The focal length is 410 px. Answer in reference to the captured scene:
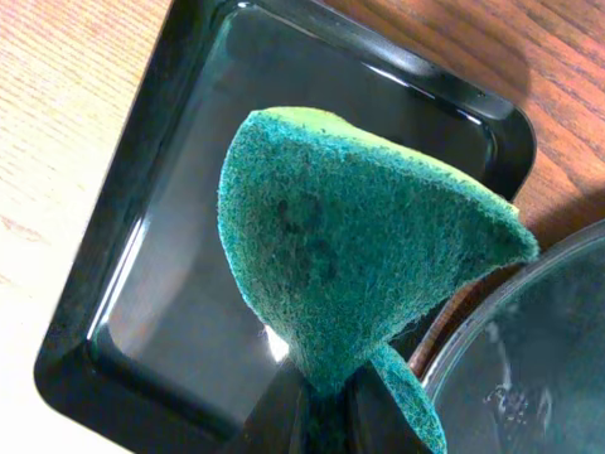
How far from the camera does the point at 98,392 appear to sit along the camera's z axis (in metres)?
0.27

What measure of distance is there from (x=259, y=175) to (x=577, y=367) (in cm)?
24.9

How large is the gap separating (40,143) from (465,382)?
30.5cm

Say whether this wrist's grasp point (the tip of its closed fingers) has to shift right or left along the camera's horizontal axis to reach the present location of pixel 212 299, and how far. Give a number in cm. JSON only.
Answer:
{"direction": "left", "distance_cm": 6.2}

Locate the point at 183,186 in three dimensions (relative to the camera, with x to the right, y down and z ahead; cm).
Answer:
(-7.2, -2.5, 25.4)

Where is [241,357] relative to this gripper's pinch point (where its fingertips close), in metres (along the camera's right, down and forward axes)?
(-0.044, 0.051, 0.174)

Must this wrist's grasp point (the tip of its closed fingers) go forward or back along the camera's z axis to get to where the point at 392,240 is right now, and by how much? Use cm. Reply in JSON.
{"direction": "back", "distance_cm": 2.1}

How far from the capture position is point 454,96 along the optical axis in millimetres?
209

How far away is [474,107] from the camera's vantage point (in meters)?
0.21

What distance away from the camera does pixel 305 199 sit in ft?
0.25

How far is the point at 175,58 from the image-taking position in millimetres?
219

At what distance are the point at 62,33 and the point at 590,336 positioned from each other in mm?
361

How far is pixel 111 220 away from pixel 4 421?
0.20 metres

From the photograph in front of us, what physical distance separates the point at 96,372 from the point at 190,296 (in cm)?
8.7

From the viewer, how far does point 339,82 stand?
0.23 m

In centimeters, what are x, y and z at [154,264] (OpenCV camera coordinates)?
(-9.4, 2.4, 26.7)

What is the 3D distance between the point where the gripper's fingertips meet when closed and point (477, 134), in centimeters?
17.6

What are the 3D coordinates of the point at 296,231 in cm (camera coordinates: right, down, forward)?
(-0.1, 0.1, 7.7)

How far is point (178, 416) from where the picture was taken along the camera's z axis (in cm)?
28.1

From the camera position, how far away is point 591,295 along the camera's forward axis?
22.4 cm

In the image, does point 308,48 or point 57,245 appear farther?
point 57,245

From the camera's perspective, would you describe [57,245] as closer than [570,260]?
No

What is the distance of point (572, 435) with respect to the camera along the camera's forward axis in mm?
241

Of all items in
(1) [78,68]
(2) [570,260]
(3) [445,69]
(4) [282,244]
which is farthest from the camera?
(1) [78,68]

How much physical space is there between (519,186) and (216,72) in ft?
0.57

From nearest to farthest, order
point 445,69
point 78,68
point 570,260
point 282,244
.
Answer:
1. point 282,244
2. point 445,69
3. point 570,260
4. point 78,68

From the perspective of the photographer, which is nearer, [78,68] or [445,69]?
[445,69]
